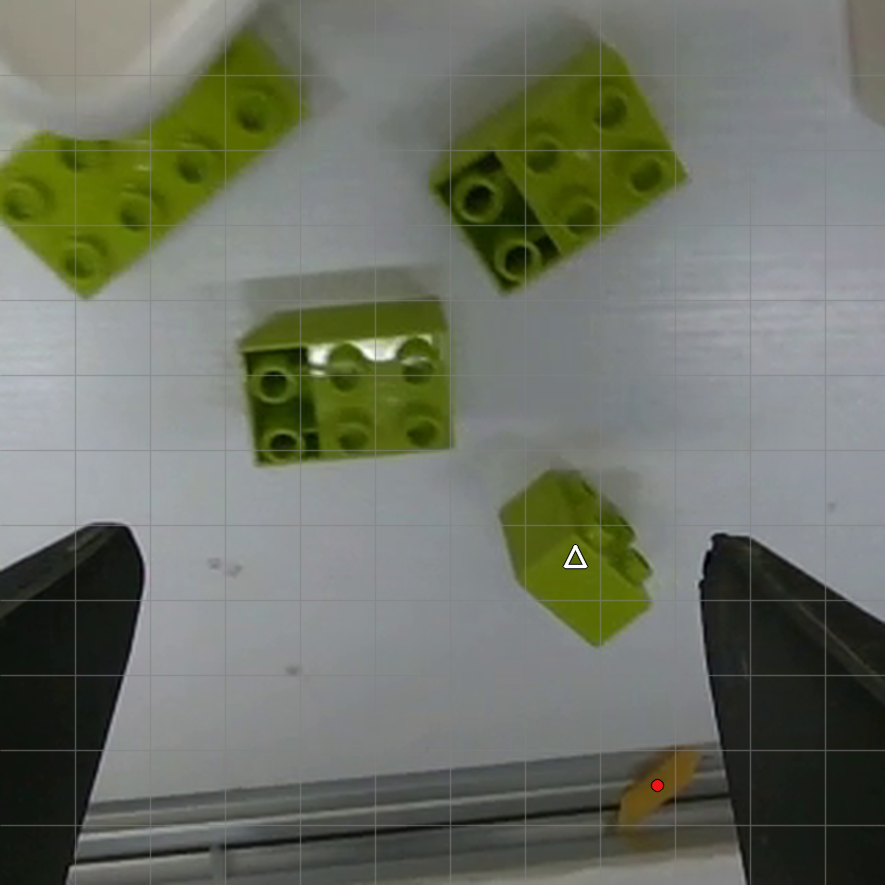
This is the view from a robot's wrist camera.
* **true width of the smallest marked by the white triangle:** 4.4 centimetres
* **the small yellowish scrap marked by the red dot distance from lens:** 34.6 centimetres
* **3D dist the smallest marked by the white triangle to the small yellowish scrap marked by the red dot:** 12.6 centimetres
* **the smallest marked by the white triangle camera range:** 25.9 centimetres
